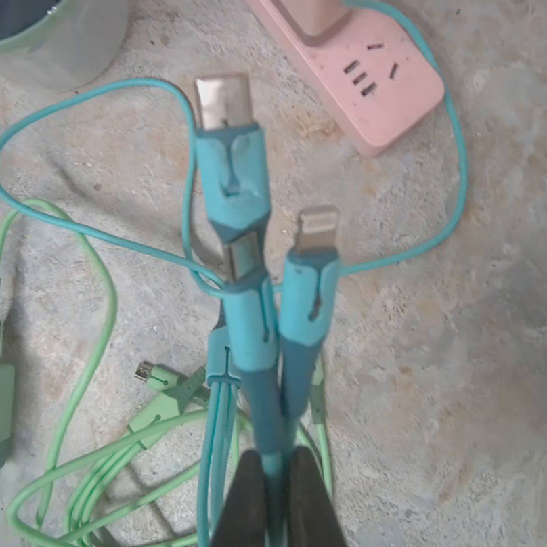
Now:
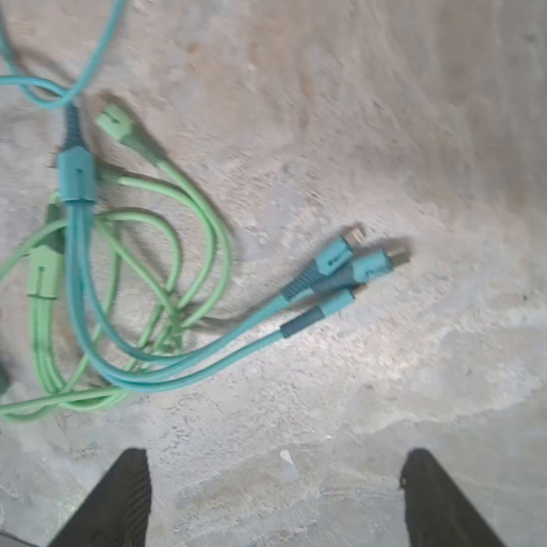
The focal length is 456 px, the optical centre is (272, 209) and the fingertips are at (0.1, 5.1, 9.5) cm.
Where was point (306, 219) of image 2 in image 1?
out of view
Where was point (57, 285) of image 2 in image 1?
[154, 437]
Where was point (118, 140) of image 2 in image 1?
[305, 383]
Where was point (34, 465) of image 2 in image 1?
out of view
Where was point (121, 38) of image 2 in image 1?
[358, 310]
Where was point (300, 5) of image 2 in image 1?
[498, 420]
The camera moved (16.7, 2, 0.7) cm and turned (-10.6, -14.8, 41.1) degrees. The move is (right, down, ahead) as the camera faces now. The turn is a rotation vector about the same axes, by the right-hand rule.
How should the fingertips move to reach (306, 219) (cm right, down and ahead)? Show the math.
Same point in image 1: out of view, so can't triangulate
Depth by eye ~ 18.9 cm
Right of the camera = (x - centre x) * depth / focal length = (306 - 272) * 18.9 / 456 = 1.4 cm
Down from the camera = (y - centre y) * depth / focal length = (219 - 209) * 18.9 / 456 = 0.4 cm
From the fingertips = (right, down, depth) - fingertips = (1.4, 0.4, 18.9) - (0.1, 5.1, 9.5) = (1.3, -4.7, 9.4) cm
Between the fingers? no
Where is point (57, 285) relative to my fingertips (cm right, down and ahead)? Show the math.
Same point in image 1: (154, 437)
Lens distortion: small
With the camera's turn undone = (154, 437) rotated by (10.6, 14.8, -41.1) degrees = (407, 327)
Disparity in x = 407 - 57 = 350 px
Pixels from centre = 407 - 272 = 135 px
Depth = (focal length * move right - pixels from centre * move ahead) / disparity = (456 * 16.7 - 135 * 0.7) / 350 = (7615.2 - 94.5) / 350 = 7520.7 / 350 = 21.5 cm
Right of the camera ~ -10.1 cm
Down from the camera ~ 3.3 cm
From the fingertips = (right, down, depth) - fingertips = (-10.1, 3.3, 21.5) - (0.1, 5.1, 9.5) = (-10.2, -1.8, 12.0) cm
Between the fingers? no
